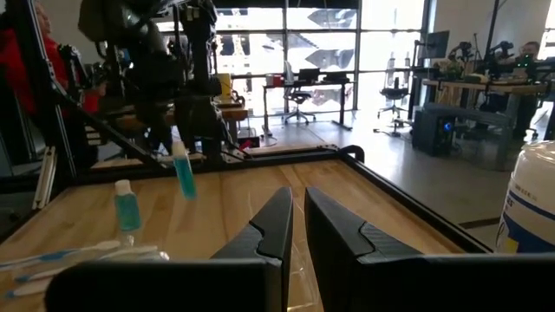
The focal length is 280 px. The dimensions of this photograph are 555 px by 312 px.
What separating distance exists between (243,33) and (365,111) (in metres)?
2.334

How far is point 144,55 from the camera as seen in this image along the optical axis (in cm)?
41.2

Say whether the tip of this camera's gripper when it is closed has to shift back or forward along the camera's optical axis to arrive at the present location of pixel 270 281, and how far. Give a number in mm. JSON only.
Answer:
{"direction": "back", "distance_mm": 74}

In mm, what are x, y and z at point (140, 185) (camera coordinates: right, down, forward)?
(-332, 80, 688)

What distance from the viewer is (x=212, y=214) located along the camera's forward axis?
1.810ft

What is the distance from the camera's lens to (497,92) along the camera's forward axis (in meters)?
2.748

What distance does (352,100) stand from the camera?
4.678 meters

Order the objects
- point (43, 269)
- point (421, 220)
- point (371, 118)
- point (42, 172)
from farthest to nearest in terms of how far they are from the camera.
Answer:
point (371, 118) > point (42, 172) > point (421, 220) > point (43, 269)

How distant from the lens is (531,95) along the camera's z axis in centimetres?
277.3

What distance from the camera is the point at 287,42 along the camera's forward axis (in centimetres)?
429.4

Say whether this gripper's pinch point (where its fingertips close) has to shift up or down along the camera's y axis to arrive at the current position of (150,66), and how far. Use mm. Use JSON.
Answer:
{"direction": "up", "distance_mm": 146}

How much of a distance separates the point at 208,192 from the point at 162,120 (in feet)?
0.842

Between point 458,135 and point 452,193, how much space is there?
1.252 metres

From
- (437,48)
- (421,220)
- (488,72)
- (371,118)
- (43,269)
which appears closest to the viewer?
(43,269)

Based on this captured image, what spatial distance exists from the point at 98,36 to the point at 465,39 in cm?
457.1

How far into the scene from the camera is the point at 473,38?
3630 mm

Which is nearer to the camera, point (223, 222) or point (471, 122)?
point (223, 222)

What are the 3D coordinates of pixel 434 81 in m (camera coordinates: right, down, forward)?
(1.909, -0.874, 3.381)

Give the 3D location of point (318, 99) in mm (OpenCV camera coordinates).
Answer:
(664, -842, 4387)

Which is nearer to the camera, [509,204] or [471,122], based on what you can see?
[509,204]

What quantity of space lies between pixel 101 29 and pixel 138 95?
0.319 feet

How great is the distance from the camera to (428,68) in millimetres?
3568

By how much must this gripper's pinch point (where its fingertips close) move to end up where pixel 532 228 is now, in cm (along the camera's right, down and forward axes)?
(16.6, 3.3, 8.4)

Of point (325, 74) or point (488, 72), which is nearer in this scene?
point (488, 72)

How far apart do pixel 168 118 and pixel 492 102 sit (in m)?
3.548

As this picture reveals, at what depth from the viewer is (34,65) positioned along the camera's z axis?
602 mm

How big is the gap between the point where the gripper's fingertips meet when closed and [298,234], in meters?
0.387
